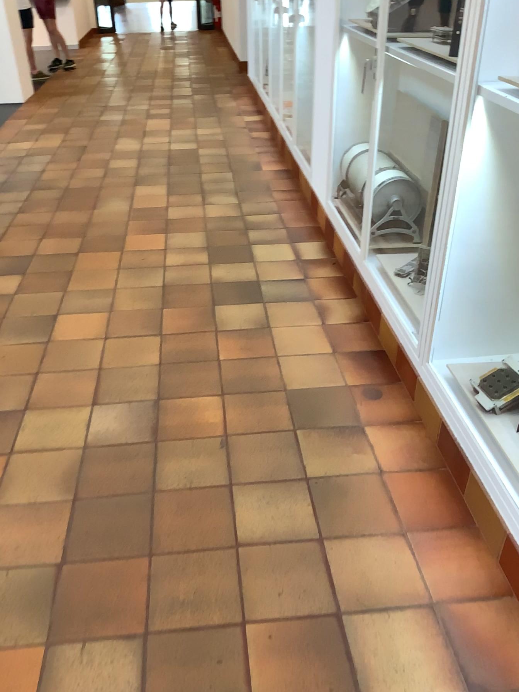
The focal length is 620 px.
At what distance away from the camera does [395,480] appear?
2.05 meters

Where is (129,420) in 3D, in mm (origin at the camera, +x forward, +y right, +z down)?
(2329, -492, 279)

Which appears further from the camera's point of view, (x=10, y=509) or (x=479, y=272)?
(x=479, y=272)

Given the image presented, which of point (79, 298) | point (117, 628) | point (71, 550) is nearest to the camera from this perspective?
point (117, 628)

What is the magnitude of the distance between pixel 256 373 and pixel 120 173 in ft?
9.71

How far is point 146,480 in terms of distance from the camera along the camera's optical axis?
206 cm

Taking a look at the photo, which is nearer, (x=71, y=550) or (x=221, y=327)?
(x=71, y=550)

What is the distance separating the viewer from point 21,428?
2.29m

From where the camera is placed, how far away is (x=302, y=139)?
472 centimetres

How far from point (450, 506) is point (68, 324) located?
189 cm

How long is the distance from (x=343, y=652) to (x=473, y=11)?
175 cm

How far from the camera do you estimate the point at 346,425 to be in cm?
229

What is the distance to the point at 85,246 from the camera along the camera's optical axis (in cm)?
372

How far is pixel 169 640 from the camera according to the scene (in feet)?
5.21

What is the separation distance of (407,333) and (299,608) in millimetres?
1194

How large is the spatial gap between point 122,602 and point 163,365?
113cm

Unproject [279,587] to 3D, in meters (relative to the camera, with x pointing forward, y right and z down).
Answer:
(1.71, 0.06, 0.67)

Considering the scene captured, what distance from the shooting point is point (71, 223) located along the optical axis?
13.2 ft

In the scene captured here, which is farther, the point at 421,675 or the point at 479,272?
the point at 479,272

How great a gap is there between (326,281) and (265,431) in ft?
4.19

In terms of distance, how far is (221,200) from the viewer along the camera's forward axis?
4374 millimetres

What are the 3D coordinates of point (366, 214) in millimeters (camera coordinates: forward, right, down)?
(3195, 553, -679)

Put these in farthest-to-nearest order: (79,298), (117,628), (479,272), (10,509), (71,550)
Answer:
(79,298)
(479,272)
(10,509)
(71,550)
(117,628)
